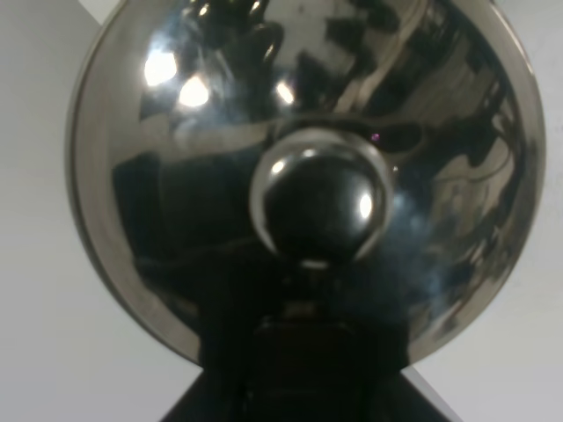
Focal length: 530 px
Question: Depth estimate for the point at (68, 241), please.
(A) 52 cm
(B) 34 cm
(C) 77 cm
(D) 23 cm
Answer: (B) 34 cm

Question: How far from the camera would you say the point at (96, 287) is?
(A) 35 cm
(B) 59 cm
Answer: (A) 35 cm

Question: Distance between the point at (53, 146) and the point at (384, 396) please
(A) 47 cm
(B) 31 cm
Answer: (B) 31 cm

Question: How far does the point at (12, 104) lie from the point of view of this shot?
(A) 33 cm
(B) 15 cm
(C) 7 cm
(D) 3 cm
Answer: (A) 33 cm

Question: The point at (384, 396) or the point at (53, 146): which one is farther away from the camera?
(A) the point at (384, 396)
(B) the point at (53, 146)
Answer: (B) the point at (53, 146)

